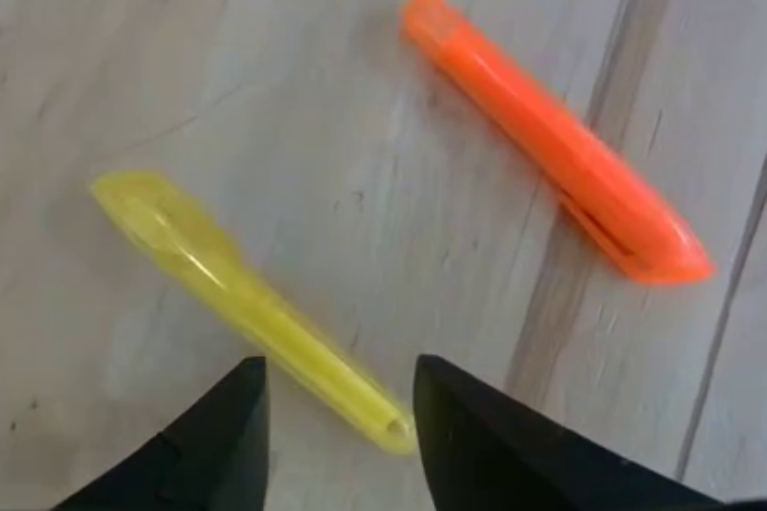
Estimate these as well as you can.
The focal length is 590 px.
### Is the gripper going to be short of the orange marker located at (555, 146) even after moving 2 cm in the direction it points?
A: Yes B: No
A

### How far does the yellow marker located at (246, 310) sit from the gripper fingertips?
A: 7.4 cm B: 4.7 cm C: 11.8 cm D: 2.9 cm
D

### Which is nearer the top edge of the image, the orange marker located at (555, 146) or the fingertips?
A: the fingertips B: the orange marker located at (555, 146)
B

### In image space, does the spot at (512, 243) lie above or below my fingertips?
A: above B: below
A

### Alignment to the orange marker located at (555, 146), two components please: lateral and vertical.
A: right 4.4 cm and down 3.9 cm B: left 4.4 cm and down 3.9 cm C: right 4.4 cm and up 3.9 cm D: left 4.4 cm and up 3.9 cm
C

